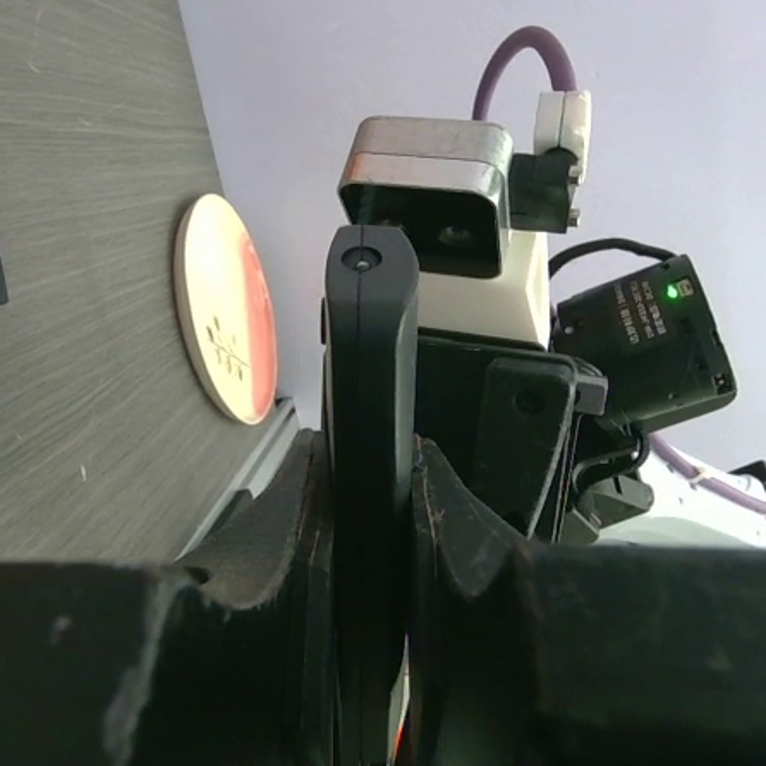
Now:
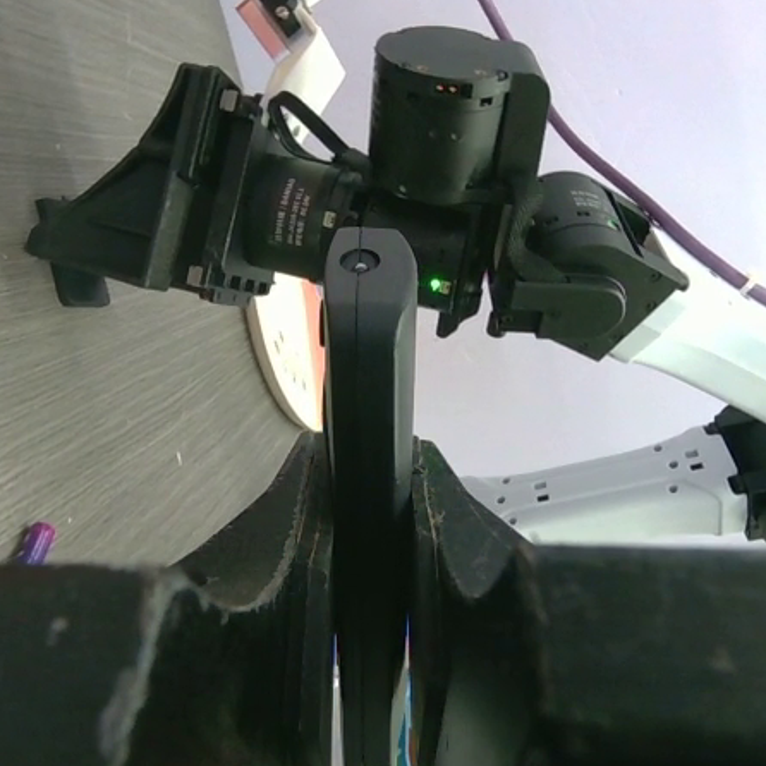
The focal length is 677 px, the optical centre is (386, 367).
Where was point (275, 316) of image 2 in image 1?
[208, 299]
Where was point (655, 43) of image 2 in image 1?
[638, 25]
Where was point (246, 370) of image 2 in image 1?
[173, 362]
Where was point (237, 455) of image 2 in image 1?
[157, 461]
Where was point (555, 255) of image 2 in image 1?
moved
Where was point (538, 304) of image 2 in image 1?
moved
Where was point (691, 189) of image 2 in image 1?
[662, 186]
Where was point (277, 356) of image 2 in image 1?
[210, 344]
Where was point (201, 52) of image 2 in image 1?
out of view
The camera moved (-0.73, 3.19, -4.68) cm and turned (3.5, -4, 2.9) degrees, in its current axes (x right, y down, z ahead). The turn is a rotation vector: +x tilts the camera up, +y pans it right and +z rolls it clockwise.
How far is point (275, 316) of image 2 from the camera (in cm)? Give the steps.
Same point in image 1: (208, 299)
Lens distortion: small
Corrected for the turn = (208, 299) rotated by (-3.5, 4, -2.9) degrees = (256, 349)
Parallax in y = 349 − 316 = 33 px
Pixels from centre = 349 − 367 = -18 px
Depth = (focal length × move down − pixels from centre × move ahead) ÷ parallax = (677 × 3.19 − (-18) × (-4.68)) ÷ 33 = (2159.63 − 84.24) ÷ 33 = 2075.39 ÷ 33 = 62.9 cm
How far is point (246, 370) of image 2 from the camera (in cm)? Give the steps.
Same point in image 1: (173, 362)
Lens distortion: small
Corrected for the turn = (173, 362) rotated by (-3.5, 4, -2.9) degrees = (225, 413)
Parallax in y = 413 − 370 = 43 px
Pixels from centre = 413 − 367 = 46 px
Depth = (focal length × move down − pixels from centre × move ahead) ÷ parallax = (677 × 3.19 − 46 × (-4.68)) ÷ 43 = (2159.63 − (-215.28)) ÷ 43 = 2374.91 ÷ 43 = 55.2 cm
